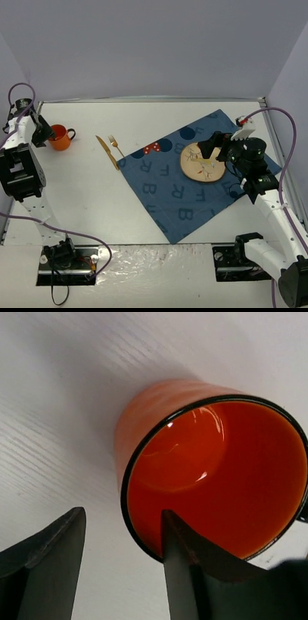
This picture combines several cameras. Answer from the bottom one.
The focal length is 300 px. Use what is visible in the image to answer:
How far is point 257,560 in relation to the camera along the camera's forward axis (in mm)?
268

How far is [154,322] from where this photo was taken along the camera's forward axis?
17.9cm

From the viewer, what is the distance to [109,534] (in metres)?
0.225

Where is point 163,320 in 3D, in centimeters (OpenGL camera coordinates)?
(0.5, 8.6, -17.9)

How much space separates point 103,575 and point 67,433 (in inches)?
4.77

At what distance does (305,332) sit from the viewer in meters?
0.201

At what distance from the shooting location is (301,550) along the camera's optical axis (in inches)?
10.81

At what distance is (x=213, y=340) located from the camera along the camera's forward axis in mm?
190

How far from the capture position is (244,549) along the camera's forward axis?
15.1 centimetres

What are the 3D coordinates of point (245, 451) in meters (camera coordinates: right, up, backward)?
(0.051, 0.008, -0.171)

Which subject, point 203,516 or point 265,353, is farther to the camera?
point 265,353

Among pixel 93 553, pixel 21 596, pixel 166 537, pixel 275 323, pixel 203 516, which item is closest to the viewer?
pixel 21 596

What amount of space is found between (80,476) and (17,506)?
1.95 inches

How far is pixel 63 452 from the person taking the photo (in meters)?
0.195

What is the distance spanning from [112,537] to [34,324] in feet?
0.500

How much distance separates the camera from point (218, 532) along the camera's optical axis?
161mm

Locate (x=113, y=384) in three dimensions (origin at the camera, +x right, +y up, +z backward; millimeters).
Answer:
(-25, 51, -186)

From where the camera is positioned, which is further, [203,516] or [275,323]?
[275,323]

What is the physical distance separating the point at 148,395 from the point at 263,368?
0.081 metres

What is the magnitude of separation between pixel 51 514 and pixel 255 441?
0.145 m

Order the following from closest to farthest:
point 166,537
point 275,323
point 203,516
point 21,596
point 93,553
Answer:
point 21,596, point 166,537, point 203,516, point 275,323, point 93,553

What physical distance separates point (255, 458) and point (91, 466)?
0.105m

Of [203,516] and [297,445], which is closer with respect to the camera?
[297,445]
